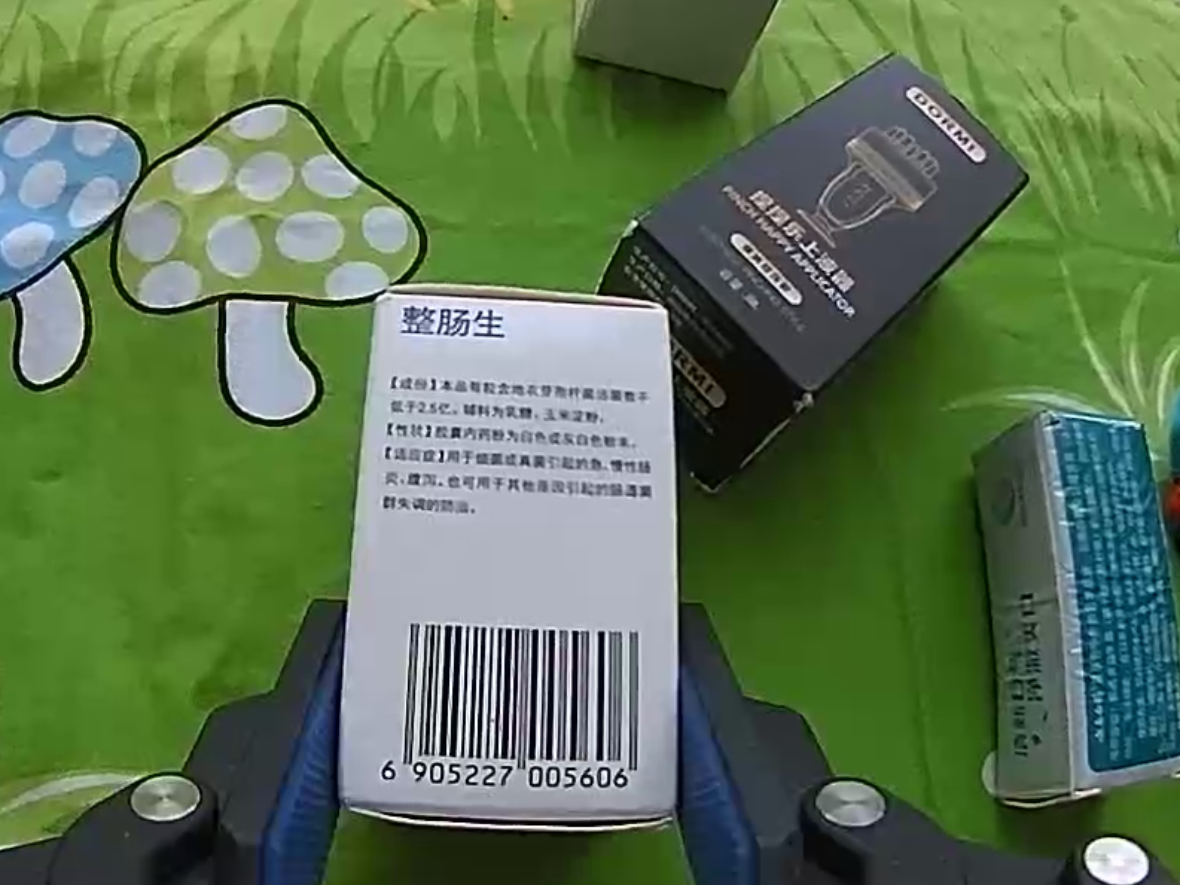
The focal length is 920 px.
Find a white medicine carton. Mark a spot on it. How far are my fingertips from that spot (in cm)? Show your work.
Where the fingertips would meet: at (500, 625), depth ≈ 13.1 cm
White medicine carton: at (514, 522), depth ≈ 10.9 cm
Ahead = object depth - fingertip depth = 10.9 - 13.1 = -2.2 cm
Right of the fingertips ≈ 0.2 cm
Down from the fingertips ≈ -1.8 cm
Total distance = sqrt(ahead^2 + right^2 + down^2) = sqrt((-2.2)^2 + 0.2^2 + (-1.8)^2) = 2.8 cm
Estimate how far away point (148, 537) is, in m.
0.139
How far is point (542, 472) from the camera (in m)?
0.112
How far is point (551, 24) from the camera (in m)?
0.207
